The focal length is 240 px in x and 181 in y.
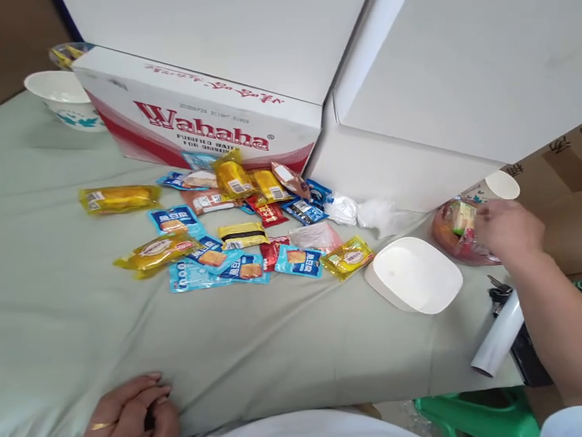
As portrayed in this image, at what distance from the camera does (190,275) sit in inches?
15.29

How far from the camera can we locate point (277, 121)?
1.352 feet

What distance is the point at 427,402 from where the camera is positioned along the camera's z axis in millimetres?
684

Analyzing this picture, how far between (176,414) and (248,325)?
0.463 feet

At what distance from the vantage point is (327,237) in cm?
44.9

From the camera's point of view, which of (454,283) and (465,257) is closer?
(454,283)

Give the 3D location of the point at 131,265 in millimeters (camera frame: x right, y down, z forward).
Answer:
(-226, 92, 366)

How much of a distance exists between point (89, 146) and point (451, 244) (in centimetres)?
78.3

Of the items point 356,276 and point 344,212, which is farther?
point 344,212

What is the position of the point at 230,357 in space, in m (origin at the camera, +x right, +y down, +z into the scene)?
(-0.084, 0.255, 0.320)

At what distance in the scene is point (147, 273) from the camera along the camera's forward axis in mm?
367

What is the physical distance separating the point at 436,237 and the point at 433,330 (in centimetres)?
26.7

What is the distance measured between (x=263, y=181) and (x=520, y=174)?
0.714 m

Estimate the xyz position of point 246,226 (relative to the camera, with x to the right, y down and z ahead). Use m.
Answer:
(-0.079, 0.022, 0.452)

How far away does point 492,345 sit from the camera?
1.221 ft

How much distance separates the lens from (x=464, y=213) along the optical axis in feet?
1.729

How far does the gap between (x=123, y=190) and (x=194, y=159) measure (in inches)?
5.50

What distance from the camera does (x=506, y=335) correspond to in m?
0.378

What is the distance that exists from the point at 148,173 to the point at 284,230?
29.2 centimetres

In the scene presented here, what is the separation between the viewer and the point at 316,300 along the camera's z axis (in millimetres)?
392

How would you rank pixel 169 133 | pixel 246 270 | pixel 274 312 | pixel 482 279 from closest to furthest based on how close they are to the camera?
pixel 274 312
pixel 246 270
pixel 169 133
pixel 482 279

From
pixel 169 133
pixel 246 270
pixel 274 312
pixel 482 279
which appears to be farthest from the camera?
pixel 482 279
